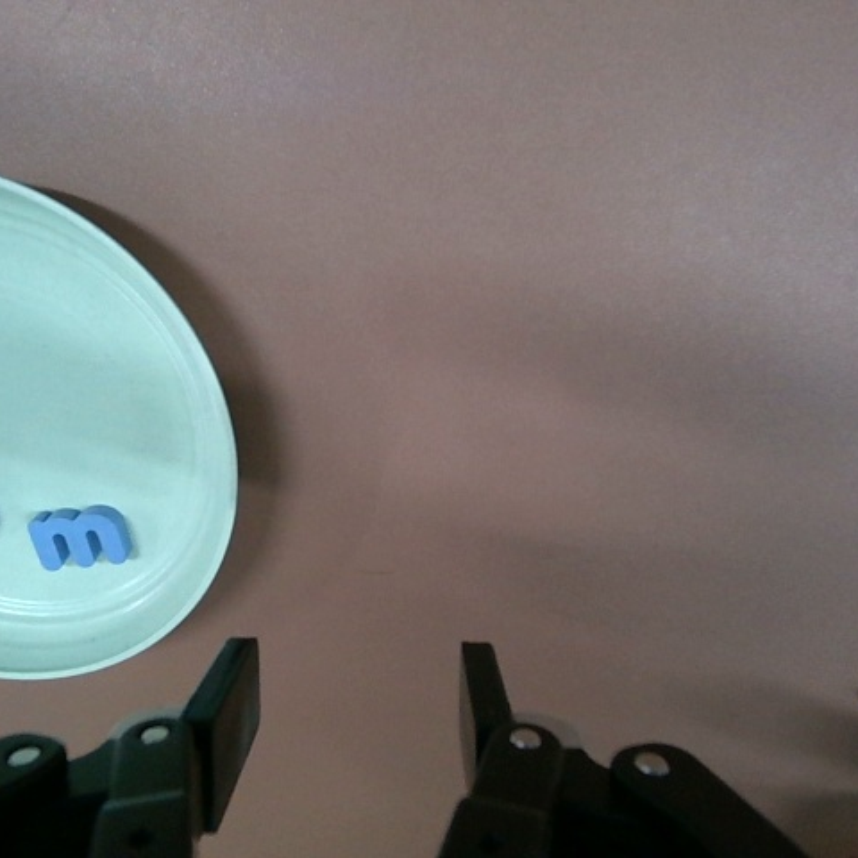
If a pan meant to centre the round pale mint-green plate at (8, 356) went the wrong way, which edge of the view would the round pale mint-green plate at (8, 356) drift toward, right or left?
=> Left.
Looking at a transparency of this image from the side where it reads correctly, is the round pale mint-green plate at (8, 356) to the right or left?
=> Left.
